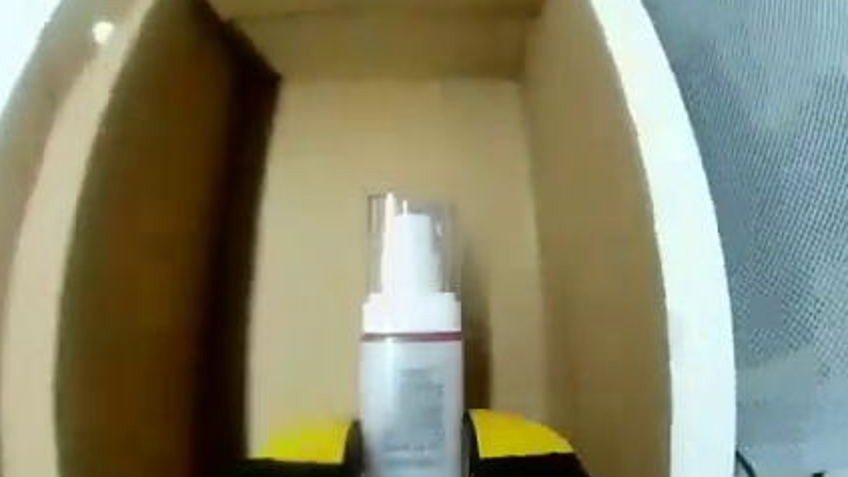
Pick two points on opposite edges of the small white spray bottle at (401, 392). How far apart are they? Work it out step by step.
Real size ≈ 2.7 cm
Opposite edges: (361, 392), (462, 392)
Apparent size = 462 − 361 = 101 px
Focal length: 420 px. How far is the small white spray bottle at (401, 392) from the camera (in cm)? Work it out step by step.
Depth = focal length × real size ÷ apparent size = 420 × 2.7 ÷ 101 = 11.2 cm
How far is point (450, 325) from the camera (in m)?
0.114
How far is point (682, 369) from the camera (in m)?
0.167
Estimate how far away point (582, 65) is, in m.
0.130
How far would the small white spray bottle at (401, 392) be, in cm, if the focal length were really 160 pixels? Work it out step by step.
Depth = focal length × real size ÷ apparent size = 160 × 2.7 ÷ 101 = 4.3 cm
